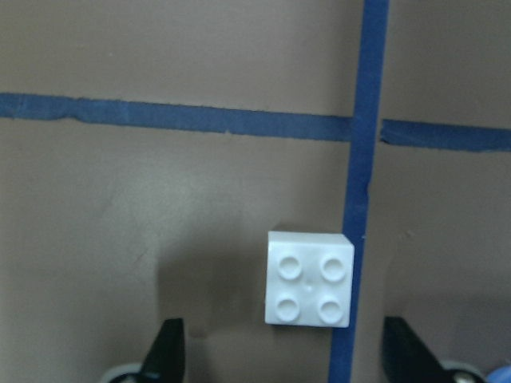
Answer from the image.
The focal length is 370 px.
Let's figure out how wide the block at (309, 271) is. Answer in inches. 1.3 in
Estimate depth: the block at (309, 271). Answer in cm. 14.4 cm
